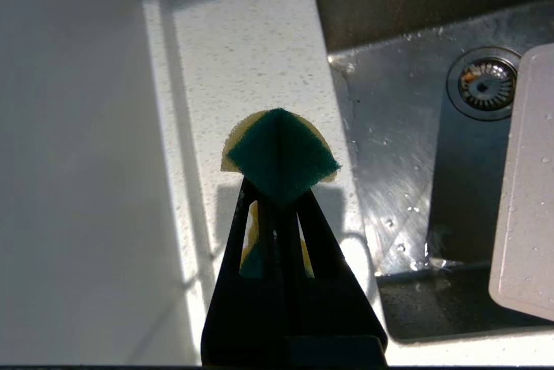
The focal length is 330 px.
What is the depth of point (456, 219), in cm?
50.9
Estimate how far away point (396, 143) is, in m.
0.540
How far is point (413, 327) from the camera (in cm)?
33.6
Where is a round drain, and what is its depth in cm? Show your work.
Location: (482, 72)
Edge pixels: (476, 118), (486, 47)
Size in pixels = sqrt((486 - 476)^2 + (118 - 47)^2) = 72 px
Actual size ≈ 11.6 cm
Distance from the camera = focal length * actual size / size in pixels = 330 * 11.6 / 72 = 53.2 cm
